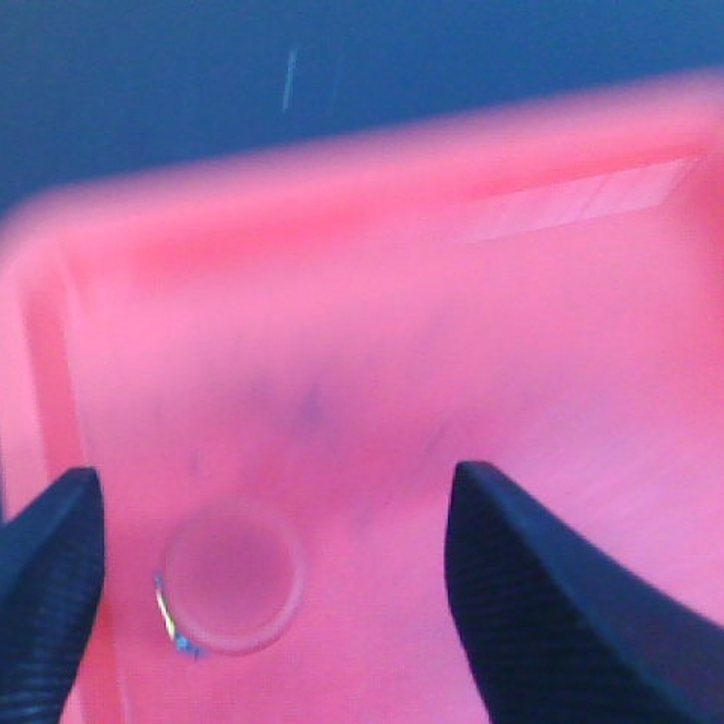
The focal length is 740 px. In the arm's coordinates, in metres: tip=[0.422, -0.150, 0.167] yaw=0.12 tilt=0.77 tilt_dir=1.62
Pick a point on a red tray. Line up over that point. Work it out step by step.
Red tray: at (275, 340)
Where the gripper would land: (253, 566)
Error right in the picture ~ 0.010 m
Error up in the picture ~ 0.095 m
Picture right, in the arm's axes = (cos(yaw), sin(yaw)) = (cos(0.12), sin(0.12)) = (0.993, 0.120)
Picture up, in the arm's axes = (-sin(yaw), cos(yaw)) = (-0.120, 0.993)
Move = error right * picture right + error up * picture up = 0.010 * (0.993, 0.120) + 0.095 * (-0.120, 0.993) = (-0.001, 0.096) m
New position = tip + move = (0.422, -0.150) + (-0.001, 0.096) = (0.421, -0.054) m
Distance to move = sqrt((-0.001)**2 + 0.096**2) = 0.096 m
Lined up before the move (within 0.02 m)? 0.096 >= 0.02, so no
